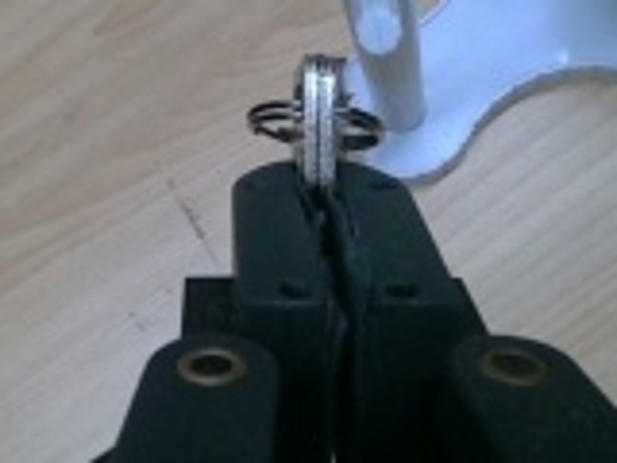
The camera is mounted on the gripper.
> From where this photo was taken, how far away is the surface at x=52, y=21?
37.6 cm
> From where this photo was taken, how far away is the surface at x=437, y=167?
32.7 cm
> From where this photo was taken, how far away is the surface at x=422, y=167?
32.7 cm
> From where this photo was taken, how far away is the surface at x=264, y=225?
9.3 cm
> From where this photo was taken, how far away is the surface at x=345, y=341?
8.4 cm
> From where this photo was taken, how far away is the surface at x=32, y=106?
37.1 cm
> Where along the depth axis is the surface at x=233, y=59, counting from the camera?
36.0 cm
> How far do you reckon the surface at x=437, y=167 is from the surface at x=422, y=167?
0.6 cm
